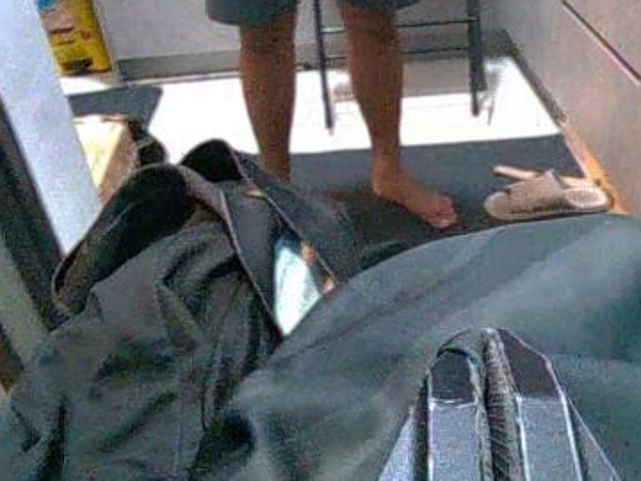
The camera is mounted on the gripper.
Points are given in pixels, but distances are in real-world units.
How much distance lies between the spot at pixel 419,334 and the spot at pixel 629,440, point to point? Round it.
As the crow flies, the spot at pixel 419,334 to the spot at pixel 629,440 is 4cm.

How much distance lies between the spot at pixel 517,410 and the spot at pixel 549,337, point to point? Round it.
As the crow flies, the spot at pixel 517,410 to the spot at pixel 549,337 is 5cm.

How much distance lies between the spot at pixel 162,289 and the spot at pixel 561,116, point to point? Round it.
As the crow flies, the spot at pixel 162,289 to the spot at pixel 561,116 is 154cm.

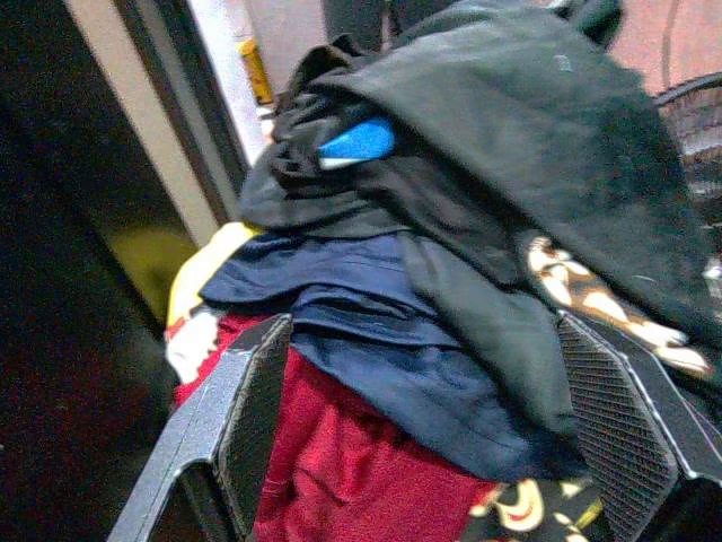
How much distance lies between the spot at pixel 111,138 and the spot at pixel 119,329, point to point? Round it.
As the crow flies, the spot at pixel 111,138 to the spot at pixel 119,329 is 13cm.

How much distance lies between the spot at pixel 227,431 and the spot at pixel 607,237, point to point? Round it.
As the crow flies, the spot at pixel 227,431 to the spot at pixel 607,237 is 21cm.

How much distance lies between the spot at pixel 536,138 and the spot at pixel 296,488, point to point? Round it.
As the crow flies, the spot at pixel 536,138 to the spot at pixel 296,488 is 21cm.

